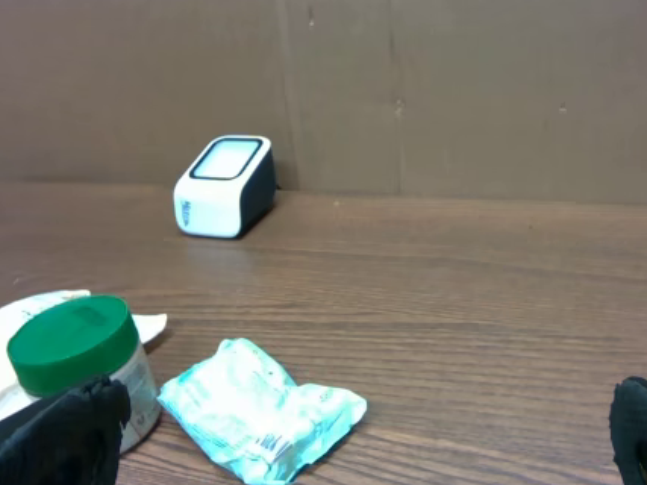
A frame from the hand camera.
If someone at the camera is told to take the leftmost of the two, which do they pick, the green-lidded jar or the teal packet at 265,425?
the green-lidded jar
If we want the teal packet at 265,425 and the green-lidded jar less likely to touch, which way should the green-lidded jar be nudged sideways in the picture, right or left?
left
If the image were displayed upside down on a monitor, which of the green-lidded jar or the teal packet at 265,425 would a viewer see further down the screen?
the green-lidded jar
